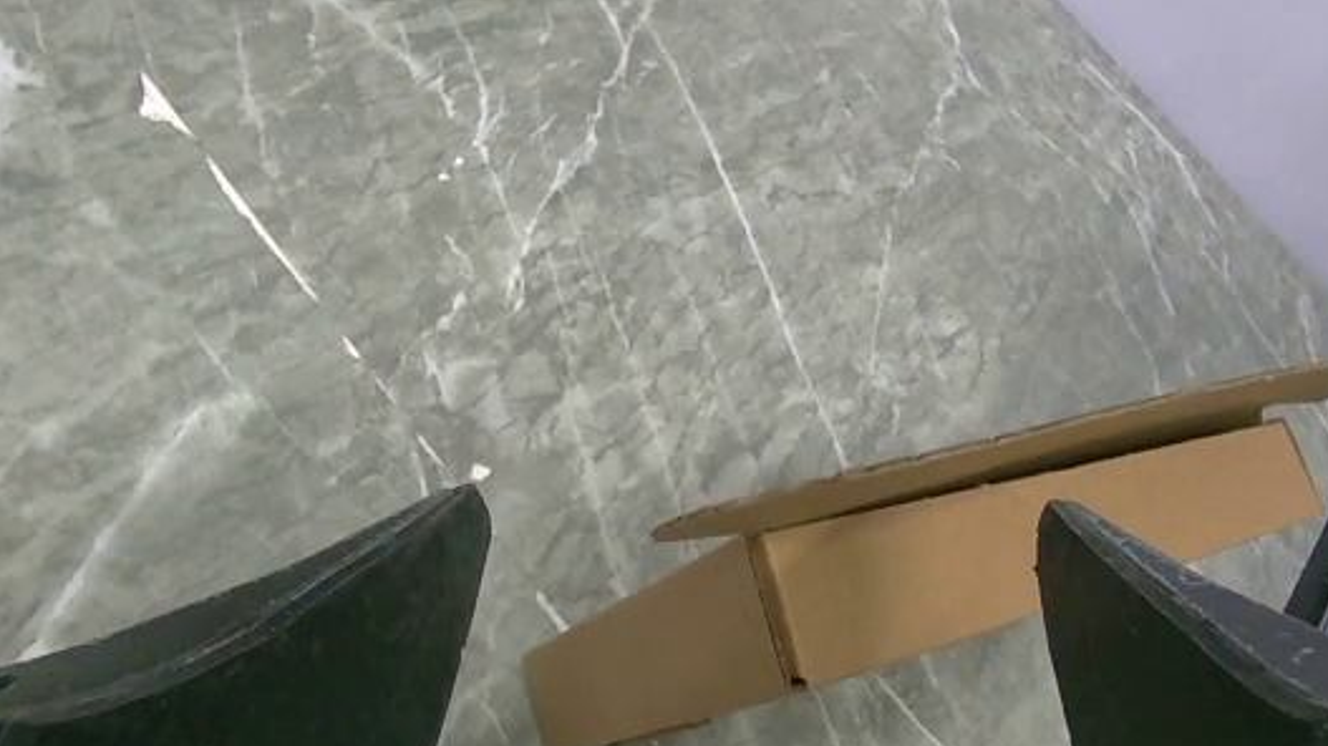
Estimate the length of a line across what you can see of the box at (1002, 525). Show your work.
Physical span ~ 23.3 cm
Edges: (526, 668), (1294, 439)
Span in the image = sqrt((1294 - 526)**2 + (668 - 439)**2) = 801 px
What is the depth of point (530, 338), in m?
0.344
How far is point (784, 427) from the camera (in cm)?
38.0
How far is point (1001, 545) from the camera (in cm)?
21.2
